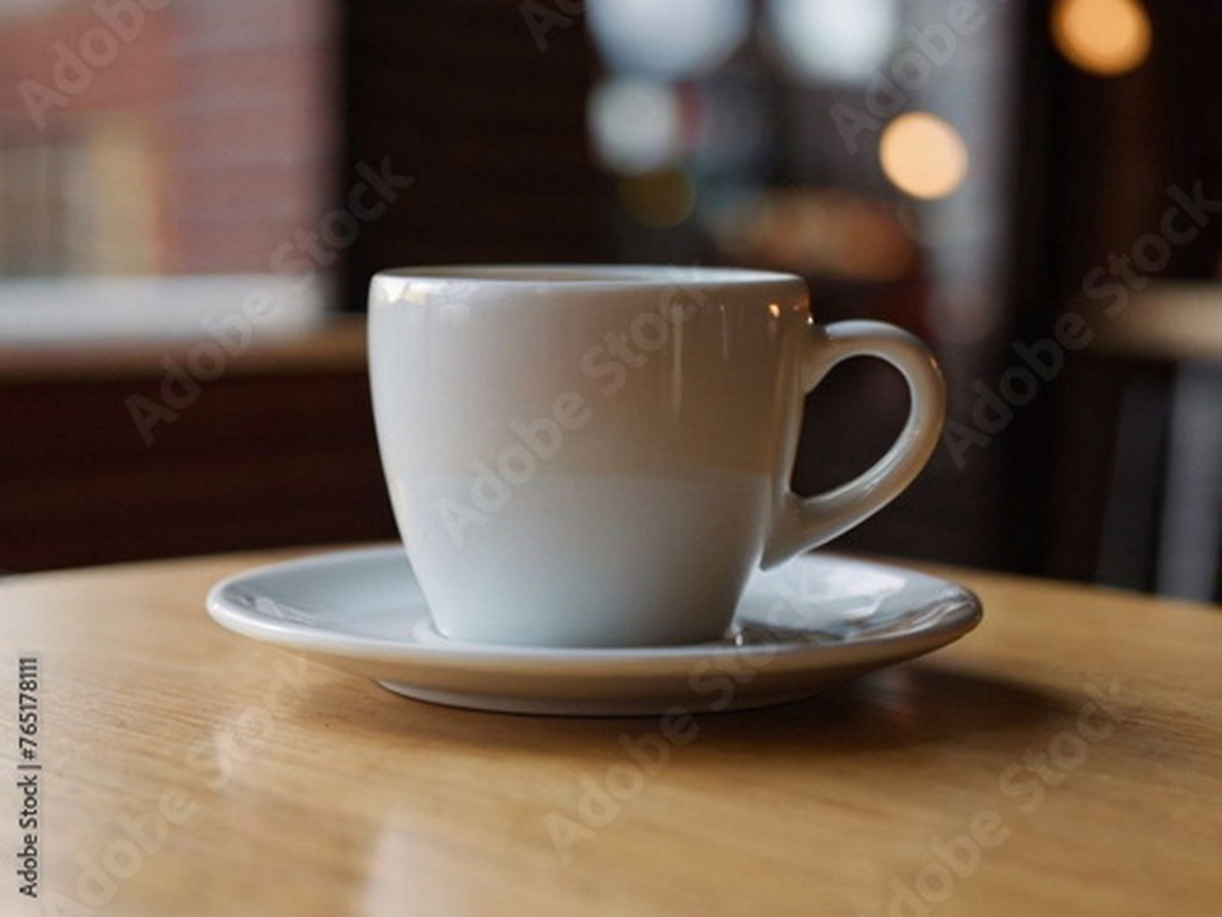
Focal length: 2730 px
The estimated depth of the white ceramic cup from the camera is 51.7 centimetres.
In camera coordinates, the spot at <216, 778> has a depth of 46.2 centimetres.
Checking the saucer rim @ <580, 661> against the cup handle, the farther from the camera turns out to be the cup handle.
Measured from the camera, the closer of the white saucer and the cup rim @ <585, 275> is the white saucer.
